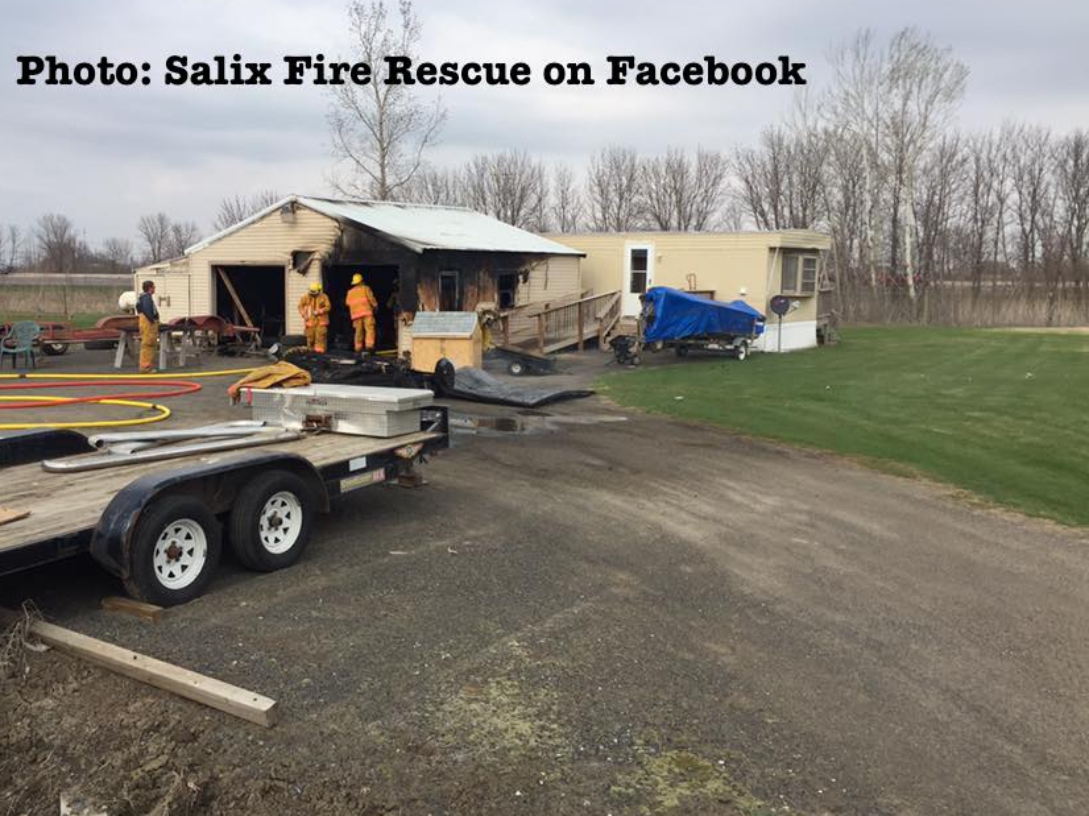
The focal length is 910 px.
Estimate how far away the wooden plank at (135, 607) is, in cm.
536.3
